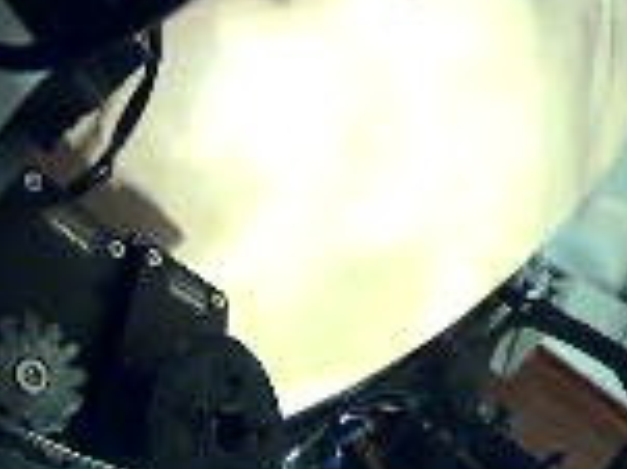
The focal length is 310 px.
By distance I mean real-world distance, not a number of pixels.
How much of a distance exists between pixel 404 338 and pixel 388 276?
63mm

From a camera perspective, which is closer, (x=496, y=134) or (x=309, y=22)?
(x=309, y=22)

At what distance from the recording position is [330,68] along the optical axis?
92 millimetres

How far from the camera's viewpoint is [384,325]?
0.582 ft

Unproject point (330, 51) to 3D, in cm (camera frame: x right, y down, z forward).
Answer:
(0.7, -5.7, 8.9)

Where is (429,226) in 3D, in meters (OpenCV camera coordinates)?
(0.056, -0.002, 0.153)

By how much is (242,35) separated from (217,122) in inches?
1.07

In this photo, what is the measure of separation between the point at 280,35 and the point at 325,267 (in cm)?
9.1

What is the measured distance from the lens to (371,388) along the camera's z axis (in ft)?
1.032

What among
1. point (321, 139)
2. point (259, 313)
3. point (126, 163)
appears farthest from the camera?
point (259, 313)

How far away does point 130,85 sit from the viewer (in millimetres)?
68

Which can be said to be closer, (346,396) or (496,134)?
(496,134)

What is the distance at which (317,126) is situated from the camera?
0.329 feet

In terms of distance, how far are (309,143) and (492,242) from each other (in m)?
0.153

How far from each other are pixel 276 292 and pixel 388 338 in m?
0.090

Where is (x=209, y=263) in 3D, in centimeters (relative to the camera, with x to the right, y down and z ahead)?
(-3.6, 1.1, 10.9)

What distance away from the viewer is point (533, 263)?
1.143 ft

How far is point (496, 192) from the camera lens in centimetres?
17.2

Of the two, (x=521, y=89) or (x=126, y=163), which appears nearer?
(x=126, y=163)

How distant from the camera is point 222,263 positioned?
0.111m

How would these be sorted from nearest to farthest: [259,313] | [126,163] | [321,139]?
1. [126,163]
2. [321,139]
3. [259,313]

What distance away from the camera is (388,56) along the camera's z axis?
99mm

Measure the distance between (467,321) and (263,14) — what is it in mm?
366
